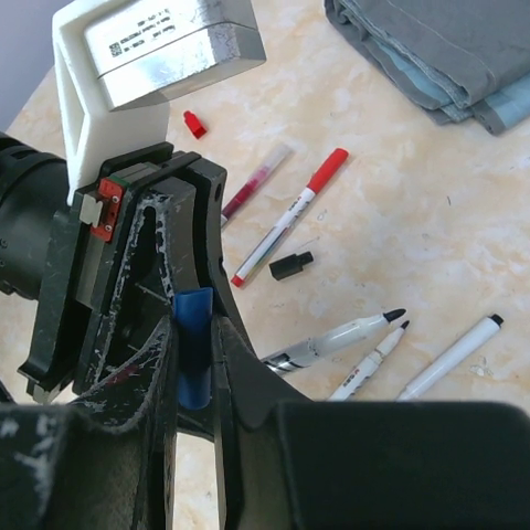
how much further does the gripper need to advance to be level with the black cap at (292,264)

13.8 cm

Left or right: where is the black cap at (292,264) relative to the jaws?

Right

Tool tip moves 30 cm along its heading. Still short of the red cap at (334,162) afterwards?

No

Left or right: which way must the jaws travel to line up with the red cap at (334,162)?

Right

